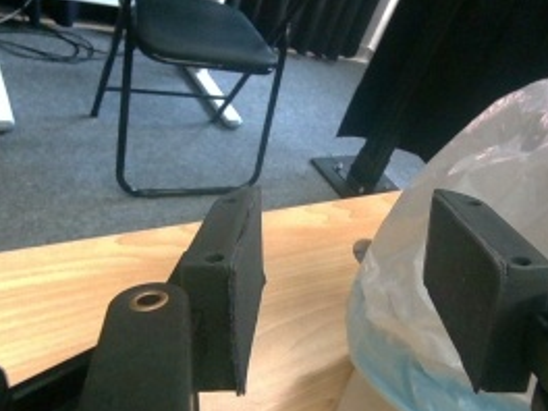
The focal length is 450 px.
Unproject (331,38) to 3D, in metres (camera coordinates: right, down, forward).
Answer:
(0.325, -0.939, 2.528)

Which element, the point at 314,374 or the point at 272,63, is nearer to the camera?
the point at 314,374

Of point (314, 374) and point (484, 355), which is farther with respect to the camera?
point (314, 374)

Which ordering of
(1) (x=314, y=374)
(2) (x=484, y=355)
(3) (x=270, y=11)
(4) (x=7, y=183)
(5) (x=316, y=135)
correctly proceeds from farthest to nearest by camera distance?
(3) (x=270, y=11) > (5) (x=316, y=135) > (4) (x=7, y=183) > (1) (x=314, y=374) > (2) (x=484, y=355)

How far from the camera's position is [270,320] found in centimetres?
35.9

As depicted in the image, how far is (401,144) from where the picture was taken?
5.415 feet

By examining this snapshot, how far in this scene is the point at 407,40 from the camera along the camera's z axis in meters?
1.373

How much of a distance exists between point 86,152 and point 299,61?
143.4 cm

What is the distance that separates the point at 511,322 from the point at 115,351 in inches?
2.45

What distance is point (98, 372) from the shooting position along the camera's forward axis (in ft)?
0.189

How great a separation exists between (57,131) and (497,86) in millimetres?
1361

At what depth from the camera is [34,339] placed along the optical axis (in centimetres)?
29.3

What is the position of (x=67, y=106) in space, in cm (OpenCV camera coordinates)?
(-67.2, -32.2, 152.5)

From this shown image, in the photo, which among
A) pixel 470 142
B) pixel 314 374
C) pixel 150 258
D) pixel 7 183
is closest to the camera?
pixel 470 142

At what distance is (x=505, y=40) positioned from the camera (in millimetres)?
1319

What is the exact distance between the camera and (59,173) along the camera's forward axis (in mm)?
1283

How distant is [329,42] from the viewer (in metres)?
2.546

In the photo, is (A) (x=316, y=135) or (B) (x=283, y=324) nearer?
(B) (x=283, y=324)

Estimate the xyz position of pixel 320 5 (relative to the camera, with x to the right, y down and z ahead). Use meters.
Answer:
(0.247, -1.042, 2.341)

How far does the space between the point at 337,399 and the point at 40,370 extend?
7.73 inches

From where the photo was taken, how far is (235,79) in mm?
1906

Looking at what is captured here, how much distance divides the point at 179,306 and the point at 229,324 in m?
0.011
